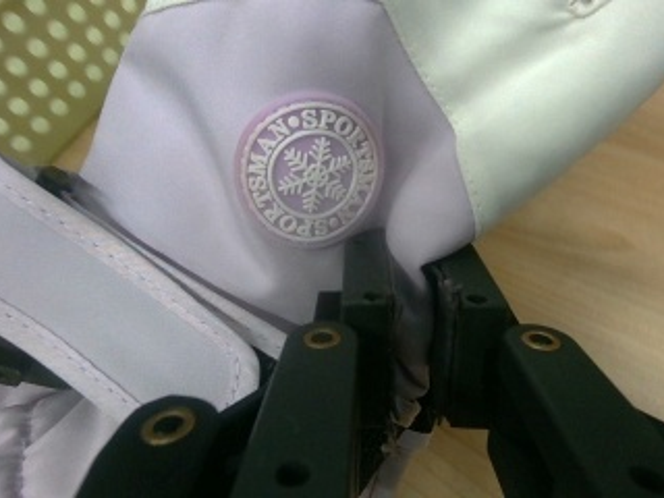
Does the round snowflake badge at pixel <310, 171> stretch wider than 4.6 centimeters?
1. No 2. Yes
1.
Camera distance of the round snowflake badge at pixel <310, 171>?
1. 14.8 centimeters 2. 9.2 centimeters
2.
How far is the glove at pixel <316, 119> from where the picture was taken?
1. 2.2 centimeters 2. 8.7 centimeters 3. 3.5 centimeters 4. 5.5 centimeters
2.
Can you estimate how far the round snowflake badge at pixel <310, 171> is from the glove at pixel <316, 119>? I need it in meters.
0.010 meters
